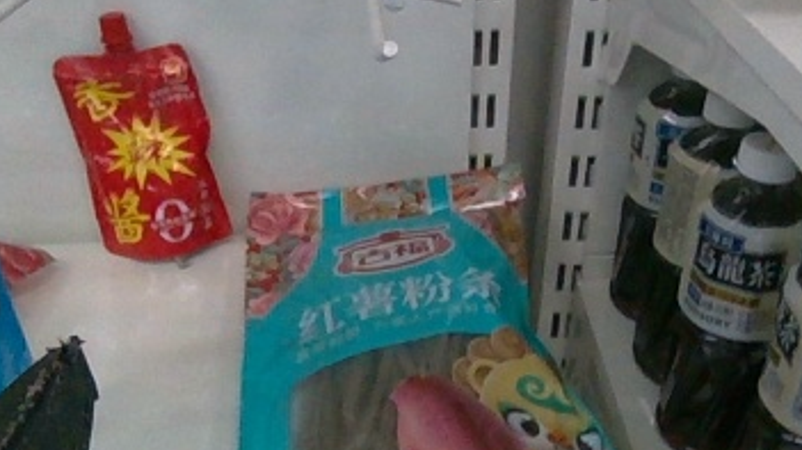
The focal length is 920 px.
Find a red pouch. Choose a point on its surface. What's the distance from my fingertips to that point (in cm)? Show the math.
Where the fingertips would meet: pixel (460, 385), depth ≈ 10.0 cm
Red pouch: pixel (129, 99), depth ≈ 62.2 cm
Ahead = object depth − fingertip depth = 62.2 − 10.0 = 52.2 cm
Right of the fingertips ≈ -17.9 cm
Down from the fingertips ≈ -7.6 cm
Straight-line distance = √(ahead² + right² + down²) = √(52.2² + (-17.9)² + (-7.6)²) = 55.7 cm
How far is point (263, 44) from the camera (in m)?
0.62
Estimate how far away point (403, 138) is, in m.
0.67
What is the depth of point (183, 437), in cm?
51.5
